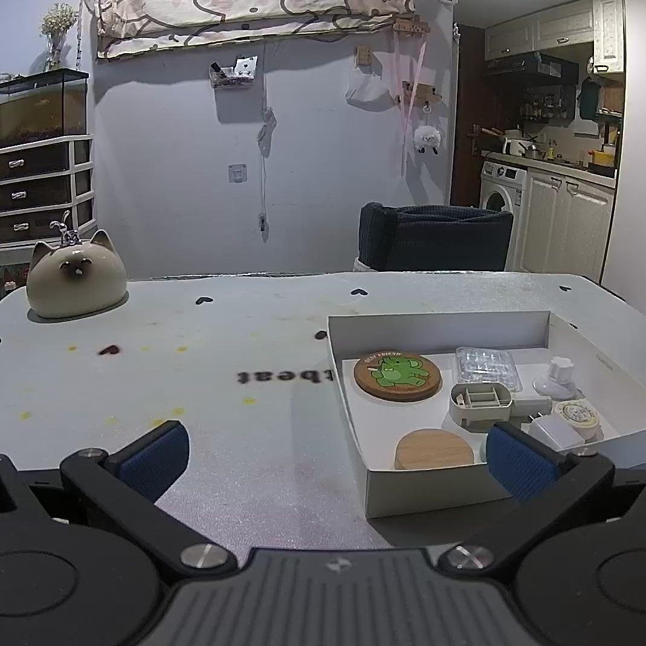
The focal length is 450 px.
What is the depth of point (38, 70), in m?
0.999
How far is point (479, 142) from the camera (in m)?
3.247
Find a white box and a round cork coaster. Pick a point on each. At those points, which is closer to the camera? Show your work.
White box: pixel (635, 420), depth ≈ 39.3 cm
Round cork coaster: pixel (397, 376), depth ≈ 48.6 cm
Comparison: 39.3 < 48.6
Answer: white box
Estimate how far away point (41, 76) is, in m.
0.892
